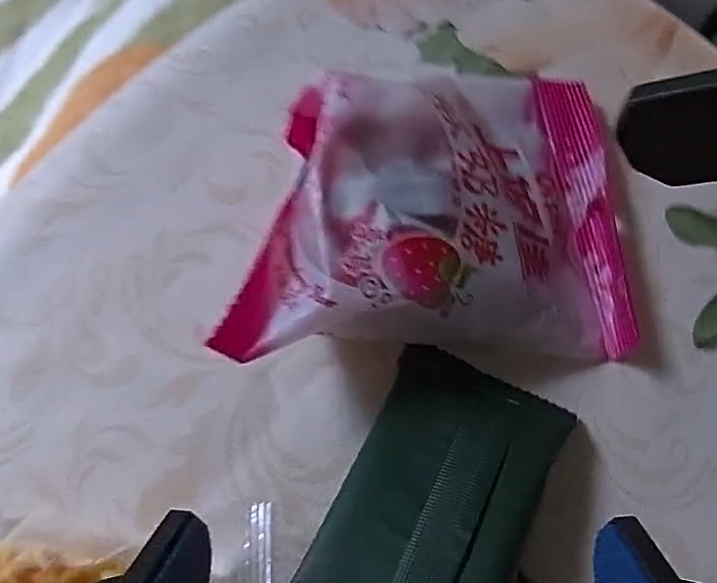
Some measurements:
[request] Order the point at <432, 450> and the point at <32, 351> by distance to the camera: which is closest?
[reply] the point at <432, 450>
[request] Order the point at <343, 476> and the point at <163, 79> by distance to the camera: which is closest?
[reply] the point at <343, 476>
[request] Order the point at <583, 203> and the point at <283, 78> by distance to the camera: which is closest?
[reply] the point at <583, 203>
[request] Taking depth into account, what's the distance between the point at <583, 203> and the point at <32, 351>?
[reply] ~19.2 cm
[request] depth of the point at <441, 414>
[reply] ~16.0 cm
